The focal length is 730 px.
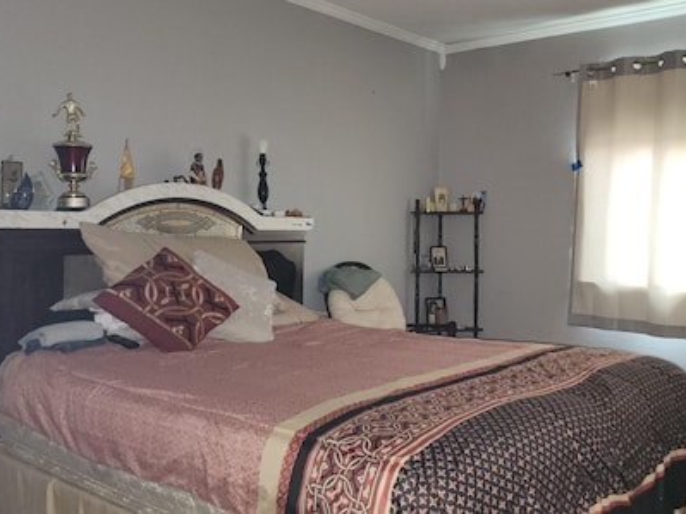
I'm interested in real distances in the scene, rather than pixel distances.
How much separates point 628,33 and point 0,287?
3561 mm

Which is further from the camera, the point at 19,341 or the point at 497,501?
the point at 19,341

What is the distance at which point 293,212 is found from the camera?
395 centimetres

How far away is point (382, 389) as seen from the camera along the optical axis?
1989mm

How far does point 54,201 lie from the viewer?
3.10 metres

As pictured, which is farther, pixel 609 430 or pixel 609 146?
pixel 609 146

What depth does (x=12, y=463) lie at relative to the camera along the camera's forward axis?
2.50 m

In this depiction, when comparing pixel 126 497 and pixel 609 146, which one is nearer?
pixel 126 497

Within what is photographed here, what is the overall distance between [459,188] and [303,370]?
300cm

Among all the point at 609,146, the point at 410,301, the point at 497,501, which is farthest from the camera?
the point at 410,301

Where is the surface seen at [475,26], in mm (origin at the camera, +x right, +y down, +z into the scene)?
(832, -1446, 4547)

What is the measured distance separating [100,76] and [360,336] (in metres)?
1.58

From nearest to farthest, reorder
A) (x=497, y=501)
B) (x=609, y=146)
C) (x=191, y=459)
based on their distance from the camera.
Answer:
(x=497, y=501) → (x=191, y=459) → (x=609, y=146)

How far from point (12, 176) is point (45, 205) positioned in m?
0.18

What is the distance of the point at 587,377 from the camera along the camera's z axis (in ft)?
7.12

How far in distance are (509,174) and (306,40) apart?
5.20 feet

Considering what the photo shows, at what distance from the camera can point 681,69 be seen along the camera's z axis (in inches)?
153

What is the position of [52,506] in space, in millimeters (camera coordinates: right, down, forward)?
(-887, 764, 2303)

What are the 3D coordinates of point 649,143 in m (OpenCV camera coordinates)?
(1.73, -0.64, 4.03)

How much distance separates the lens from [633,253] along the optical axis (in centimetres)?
410

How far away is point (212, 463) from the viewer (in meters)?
1.81

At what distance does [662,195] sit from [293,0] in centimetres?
231

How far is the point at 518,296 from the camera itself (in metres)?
4.75
